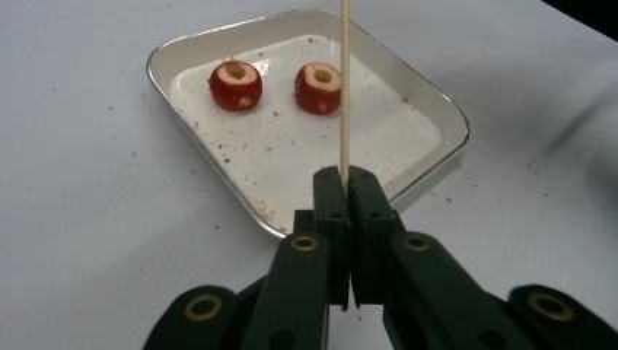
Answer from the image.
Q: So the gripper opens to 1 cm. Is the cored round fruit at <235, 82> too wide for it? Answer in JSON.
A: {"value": true}
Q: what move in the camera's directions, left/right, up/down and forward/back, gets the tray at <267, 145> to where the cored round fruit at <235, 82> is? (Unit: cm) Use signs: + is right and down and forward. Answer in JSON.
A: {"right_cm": -1.7, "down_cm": -3.3, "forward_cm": -0.3}
